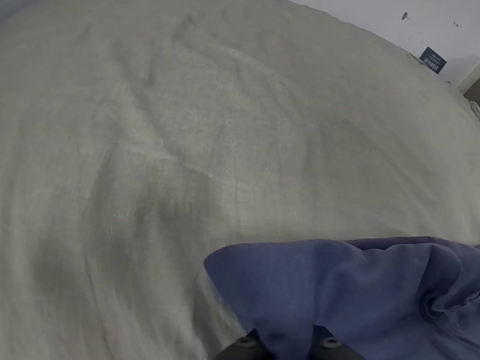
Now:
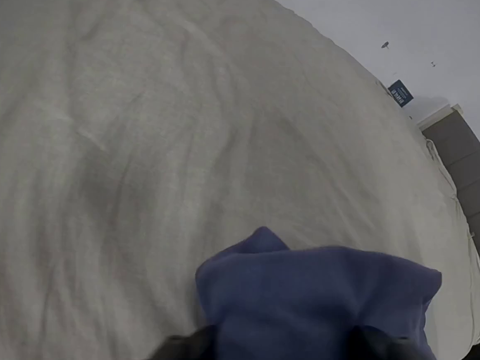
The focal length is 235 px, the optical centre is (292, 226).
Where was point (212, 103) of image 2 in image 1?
[283, 119]
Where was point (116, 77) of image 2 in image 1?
[196, 114]
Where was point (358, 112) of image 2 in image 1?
[400, 93]
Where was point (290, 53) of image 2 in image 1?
[325, 52]
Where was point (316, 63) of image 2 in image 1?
[350, 55]
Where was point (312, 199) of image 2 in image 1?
[383, 185]
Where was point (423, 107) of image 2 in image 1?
[459, 69]
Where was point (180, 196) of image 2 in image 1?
[284, 203]
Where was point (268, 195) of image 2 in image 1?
[349, 189]
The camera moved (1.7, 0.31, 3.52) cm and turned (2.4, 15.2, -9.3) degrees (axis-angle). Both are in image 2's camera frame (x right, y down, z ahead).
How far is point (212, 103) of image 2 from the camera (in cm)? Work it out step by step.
Same point in image 1: (283, 119)
Lens distortion: too large to triangulate
Estimated depth ~ 16.1 cm
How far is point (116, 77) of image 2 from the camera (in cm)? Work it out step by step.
Same point in image 1: (196, 114)
Lens distortion: too large to triangulate
Estimated depth ~ 10.7 cm
